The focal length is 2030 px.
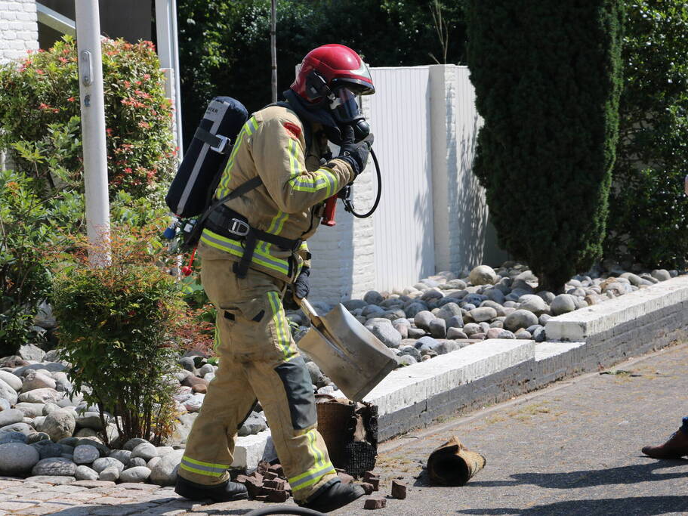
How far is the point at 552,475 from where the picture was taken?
32.7ft

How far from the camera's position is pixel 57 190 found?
15992 millimetres

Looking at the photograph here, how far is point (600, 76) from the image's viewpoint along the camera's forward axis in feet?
61.1

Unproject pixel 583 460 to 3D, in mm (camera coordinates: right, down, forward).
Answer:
(1234, 1043, 10450)

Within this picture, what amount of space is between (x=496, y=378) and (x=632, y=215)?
913 cm

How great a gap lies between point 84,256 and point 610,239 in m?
12.5

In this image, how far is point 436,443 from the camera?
37.4ft

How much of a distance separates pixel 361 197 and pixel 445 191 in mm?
2874

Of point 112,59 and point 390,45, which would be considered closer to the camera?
point 112,59

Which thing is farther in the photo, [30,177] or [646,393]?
[30,177]

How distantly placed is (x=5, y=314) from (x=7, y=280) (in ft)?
0.86

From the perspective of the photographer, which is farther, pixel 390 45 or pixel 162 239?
pixel 390 45

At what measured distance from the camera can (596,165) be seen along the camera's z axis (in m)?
18.8

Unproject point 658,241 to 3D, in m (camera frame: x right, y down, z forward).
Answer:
(3.41, -0.18, 21.96)

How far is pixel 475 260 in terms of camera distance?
22.9 meters

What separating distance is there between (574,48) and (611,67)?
1.41ft

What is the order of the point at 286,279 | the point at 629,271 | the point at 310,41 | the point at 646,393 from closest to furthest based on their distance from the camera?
the point at 286,279, the point at 646,393, the point at 629,271, the point at 310,41

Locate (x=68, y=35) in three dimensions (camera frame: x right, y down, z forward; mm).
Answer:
(-2499, -2013, 18367)

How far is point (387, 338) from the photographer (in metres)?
15.4

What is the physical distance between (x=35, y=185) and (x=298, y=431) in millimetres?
8062

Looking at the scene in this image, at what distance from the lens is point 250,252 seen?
340 inches

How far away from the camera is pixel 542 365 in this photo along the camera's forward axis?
14575 millimetres

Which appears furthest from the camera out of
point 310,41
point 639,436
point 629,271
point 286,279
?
point 310,41
